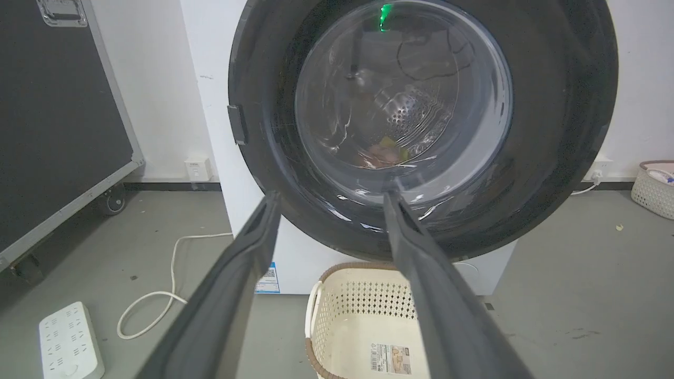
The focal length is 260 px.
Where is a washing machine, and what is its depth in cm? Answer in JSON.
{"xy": [436, 100], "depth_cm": 42.9}
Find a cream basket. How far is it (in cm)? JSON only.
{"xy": [361, 324], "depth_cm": 59.4}
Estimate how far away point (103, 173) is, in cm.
89.1
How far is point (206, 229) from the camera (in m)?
0.912
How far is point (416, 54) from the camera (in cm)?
39.2
